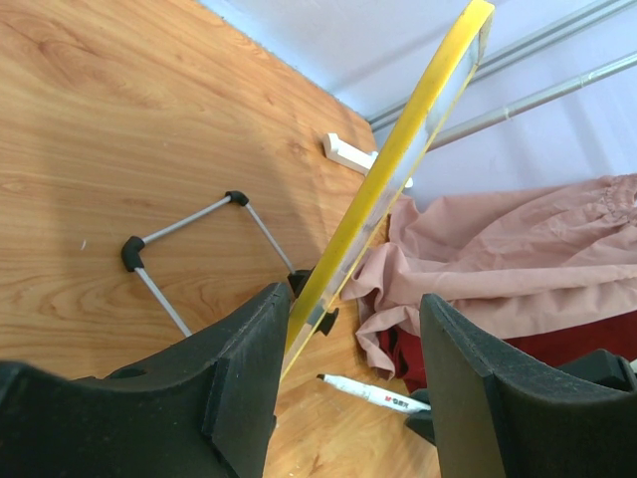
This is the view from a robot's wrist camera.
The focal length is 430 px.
Measured from the camera, the surface at [40, 349] is 23.3 cm away.
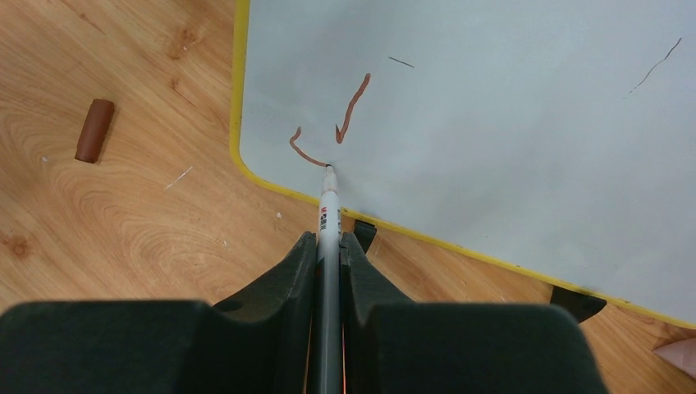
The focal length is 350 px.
Measured from the camera, the surface at [632, 35] is 12.4 cm away.
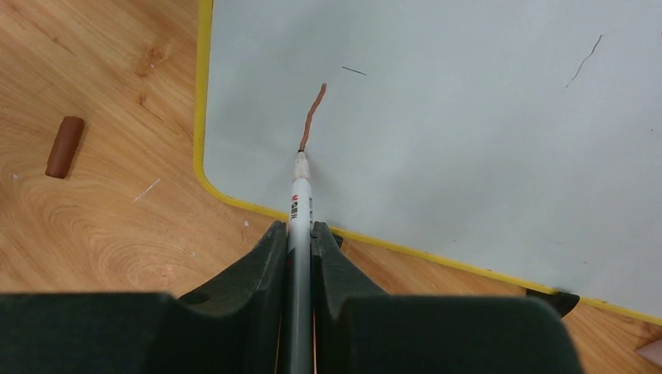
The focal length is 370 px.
Measured from the camera, the surface at [440, 39] is 15.2 cm away.
